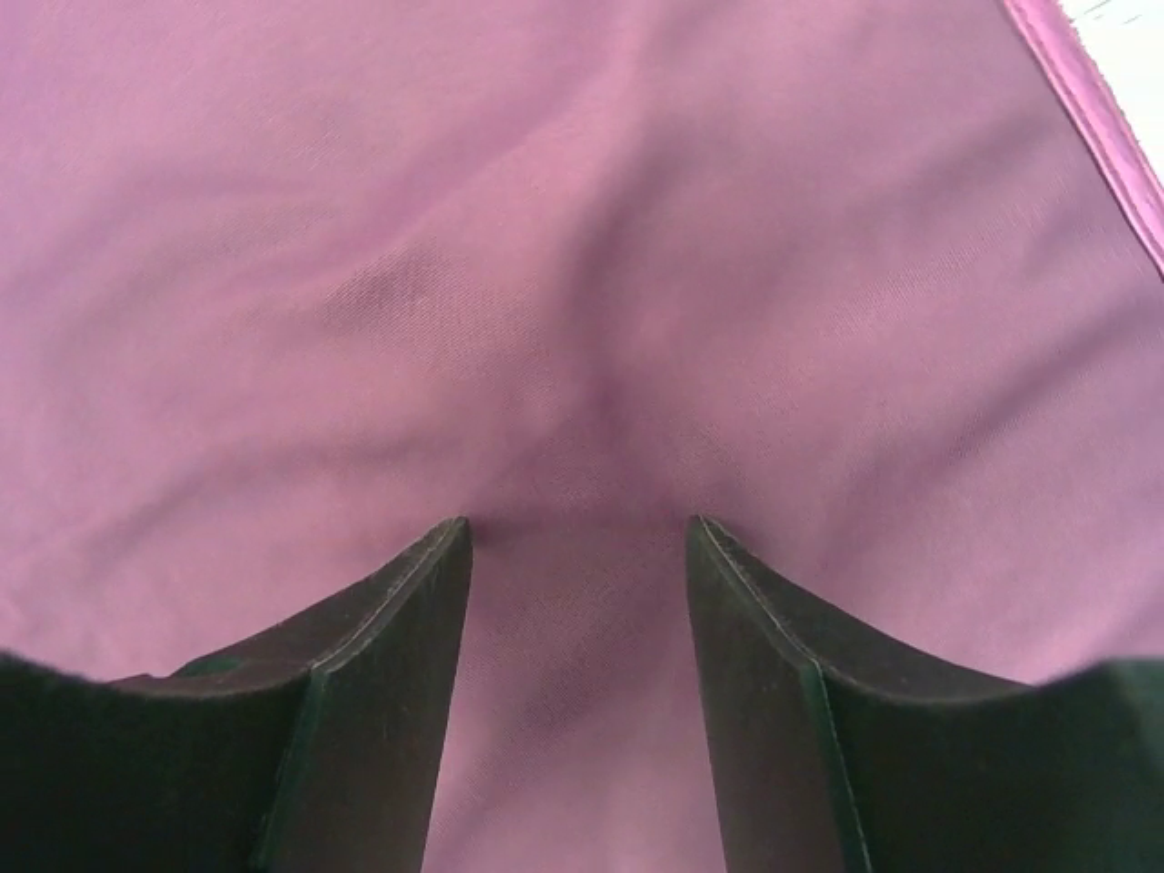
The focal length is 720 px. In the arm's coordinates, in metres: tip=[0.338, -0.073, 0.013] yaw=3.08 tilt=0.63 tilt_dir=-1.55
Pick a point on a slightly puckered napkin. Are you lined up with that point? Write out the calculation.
Slightly puckered napkin: at (582, 235)
Spot straight below the gripper: (577, 528)
Error right in the picture ≈ 0.000 m
Error up in the picture ≈ 0.060 m
Picture right, in the arm's axes = (cos(yaw), sin(yaw)) = (cos(3.08), sin(3.08)) = (-0.998, 0.062)
Picture up, in the arm's axes = (-sin(yaw), cos(yaw)) = (-0.062, -0.998)
Move = error right · picture right + error up · picture up = 0.000 · (-0.998, 0.062) + 0.060 · (-0.062, -0.998) = (-0.004, -0.060) m
New position = tip + move = (0.338, -0.073) + (-0.004, -0.060) = (0.334, -0.133) m
Distance to move = √((-0.004)² + (-0.060)²) = 0.060 m
Lined up (within 0.02 m)? 0.060 ≥ 0.02, so no
